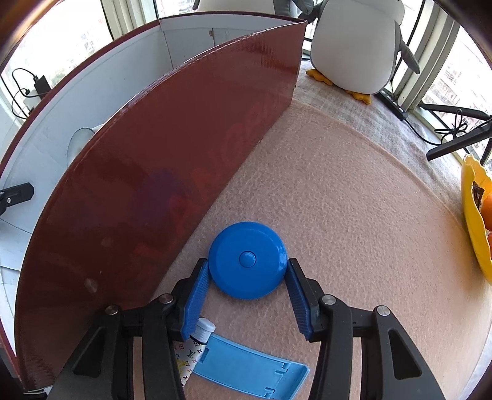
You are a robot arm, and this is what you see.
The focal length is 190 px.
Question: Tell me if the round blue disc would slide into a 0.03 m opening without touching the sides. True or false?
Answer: false

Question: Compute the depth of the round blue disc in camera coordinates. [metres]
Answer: 0.110 m

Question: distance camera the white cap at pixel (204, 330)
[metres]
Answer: 0.100 m

